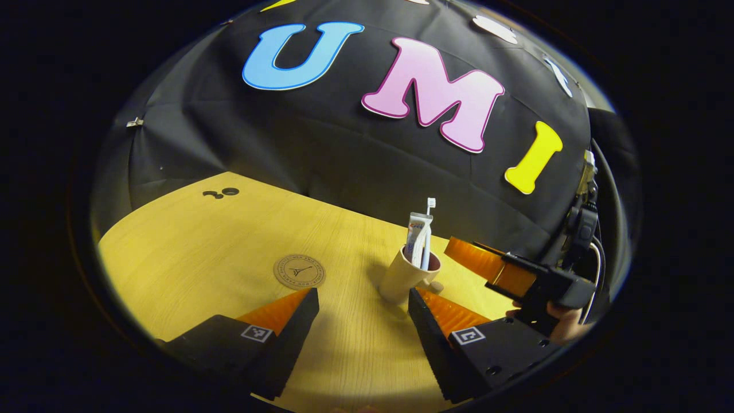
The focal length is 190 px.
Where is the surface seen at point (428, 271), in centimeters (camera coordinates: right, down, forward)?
(8.6, 9.7, 23.6)

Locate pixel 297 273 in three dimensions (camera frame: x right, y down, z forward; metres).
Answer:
(-0.117, 0.120, 0.279)

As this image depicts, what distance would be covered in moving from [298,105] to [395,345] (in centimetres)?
61.6

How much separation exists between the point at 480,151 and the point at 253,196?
2.215 ft

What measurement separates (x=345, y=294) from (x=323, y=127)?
1.459 ft

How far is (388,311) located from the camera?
0.260 m

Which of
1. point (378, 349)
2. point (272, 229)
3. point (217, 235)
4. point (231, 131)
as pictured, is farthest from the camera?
point (231, 131)

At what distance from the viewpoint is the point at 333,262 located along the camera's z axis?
1.116ft

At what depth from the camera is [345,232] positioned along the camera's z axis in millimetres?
463

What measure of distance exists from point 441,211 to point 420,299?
480mm

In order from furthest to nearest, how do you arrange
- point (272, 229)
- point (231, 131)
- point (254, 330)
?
point (231, 131)
point (272, 229)
point (254, 330)

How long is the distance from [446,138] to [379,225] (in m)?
0.351

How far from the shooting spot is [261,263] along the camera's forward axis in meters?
0.266

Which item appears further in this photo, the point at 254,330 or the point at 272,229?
the point at 272,229

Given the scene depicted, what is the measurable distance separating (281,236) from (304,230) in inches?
2.49

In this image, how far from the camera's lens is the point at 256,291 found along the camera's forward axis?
0.208m

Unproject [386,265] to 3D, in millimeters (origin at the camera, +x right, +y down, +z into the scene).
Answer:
(42, 135, 382)

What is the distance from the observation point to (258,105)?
0.387 meters

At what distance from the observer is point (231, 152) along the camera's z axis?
482 mm

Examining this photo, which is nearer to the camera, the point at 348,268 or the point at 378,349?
the point at 378,349

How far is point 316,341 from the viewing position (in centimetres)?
17.2

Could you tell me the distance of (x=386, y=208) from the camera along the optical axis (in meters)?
0.572

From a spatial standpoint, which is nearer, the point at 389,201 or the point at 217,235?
the point at 217,235
